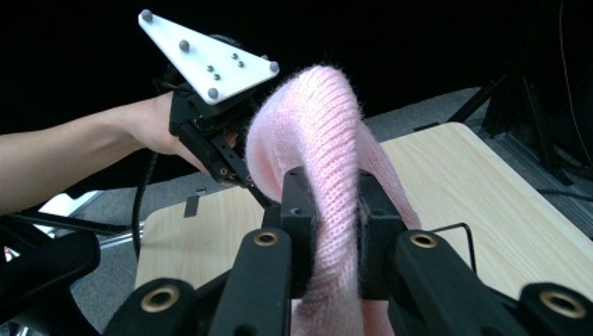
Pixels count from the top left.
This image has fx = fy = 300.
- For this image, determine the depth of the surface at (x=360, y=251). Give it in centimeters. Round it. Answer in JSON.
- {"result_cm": 8}
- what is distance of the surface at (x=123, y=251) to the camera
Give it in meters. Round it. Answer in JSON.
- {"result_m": 1.29}
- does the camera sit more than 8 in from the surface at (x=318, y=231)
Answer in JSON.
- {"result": false}
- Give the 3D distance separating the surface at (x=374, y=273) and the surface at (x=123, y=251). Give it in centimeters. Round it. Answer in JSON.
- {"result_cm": 146}
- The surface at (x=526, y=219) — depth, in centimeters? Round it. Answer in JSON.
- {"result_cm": 40}
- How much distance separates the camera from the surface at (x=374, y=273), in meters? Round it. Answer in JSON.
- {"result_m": 0.08}
